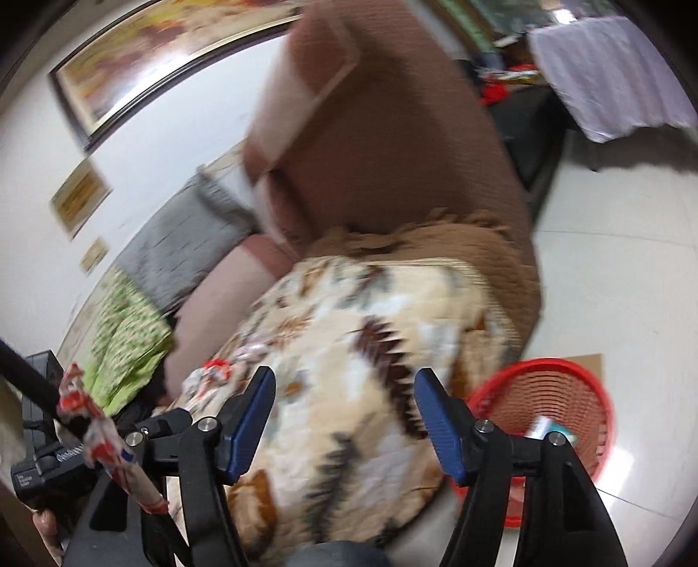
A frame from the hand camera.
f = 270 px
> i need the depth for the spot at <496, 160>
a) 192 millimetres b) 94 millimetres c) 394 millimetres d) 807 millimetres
c
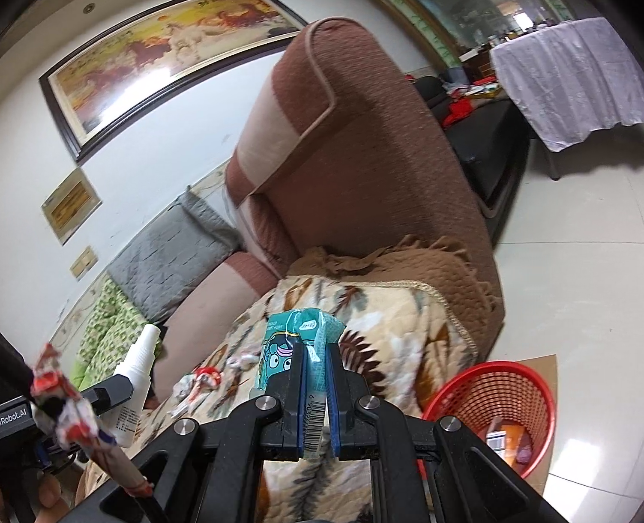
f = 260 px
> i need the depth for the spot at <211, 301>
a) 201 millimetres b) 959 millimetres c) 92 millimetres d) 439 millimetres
b
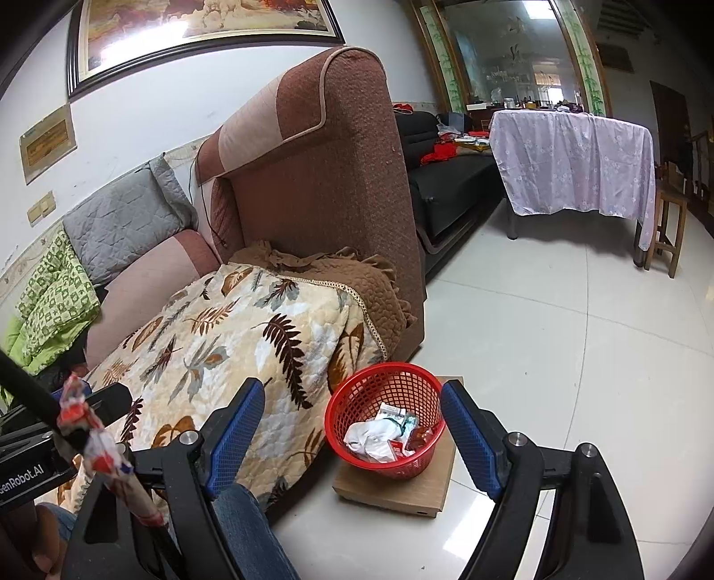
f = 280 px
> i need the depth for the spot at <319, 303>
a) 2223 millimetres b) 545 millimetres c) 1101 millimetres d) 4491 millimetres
b
